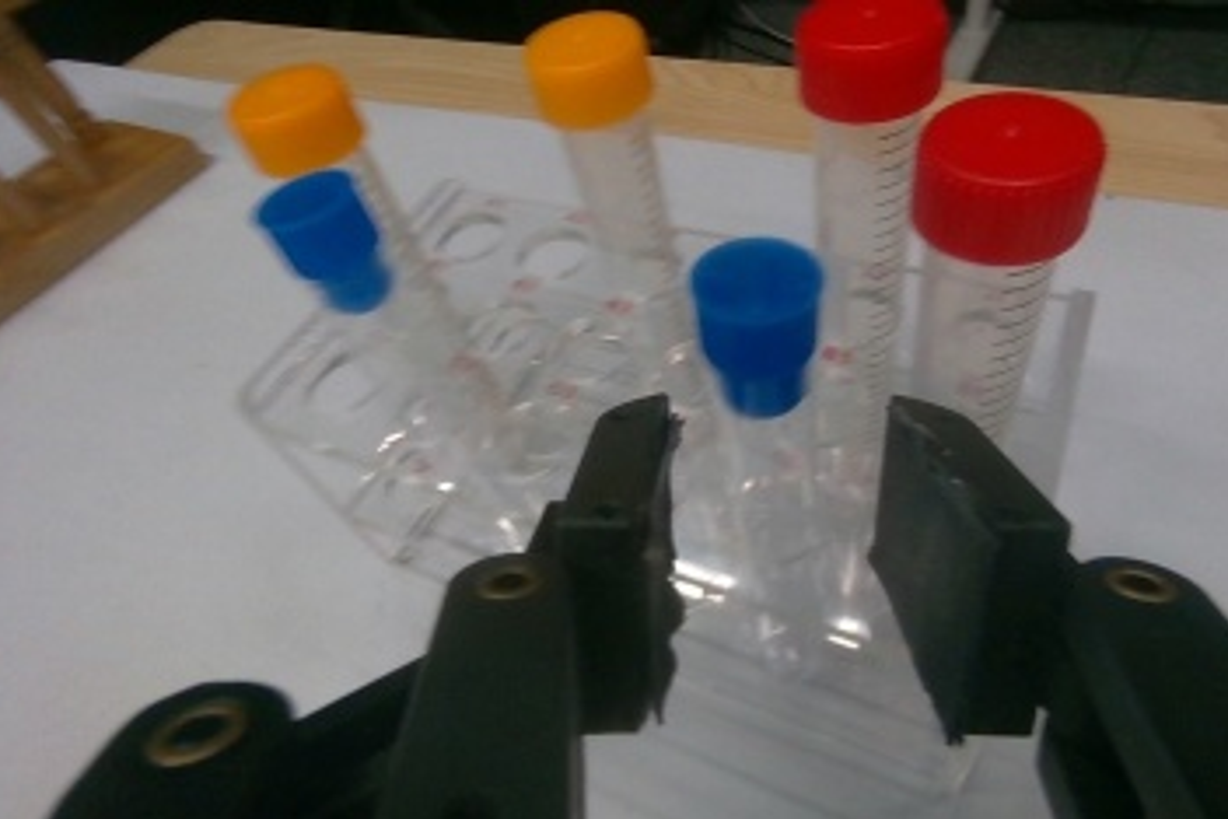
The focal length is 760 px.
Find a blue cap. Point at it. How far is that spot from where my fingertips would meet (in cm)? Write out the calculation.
Where the fingertips would meet: at (762, 463), depth ≈ 11.2 cm
Blue cap: at (757, 278), depth ≈ 8.9 cm
Ahead = object depth - fingertip depth = 8.9 - 11.2 = -2.3 cm
Right of the fingertips ≈ -0.2 cm
Down from the fingertips ≈ -2.3 cm
Total distance = √(ahead² + right² + down²) = √((-2.3)² + (-0.2)² + (-2.3)²) = 3.3 cm
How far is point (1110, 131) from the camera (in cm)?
31.6
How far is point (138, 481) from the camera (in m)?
0.246
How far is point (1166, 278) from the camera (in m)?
0.237
